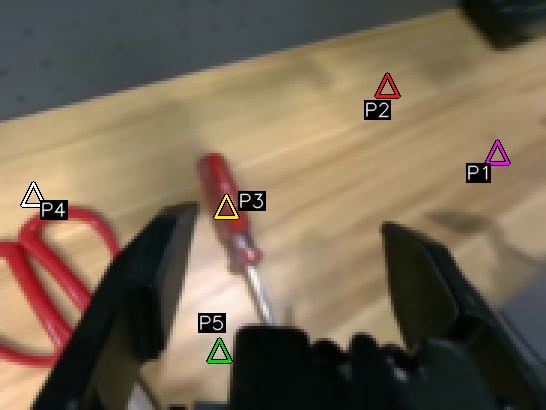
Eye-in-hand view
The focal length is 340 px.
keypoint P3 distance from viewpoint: 23.3 cm
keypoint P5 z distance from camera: 20.8 cm
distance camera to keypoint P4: 23.3 cm
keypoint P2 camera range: 31.1 cm
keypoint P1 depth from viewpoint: 29.3 cm
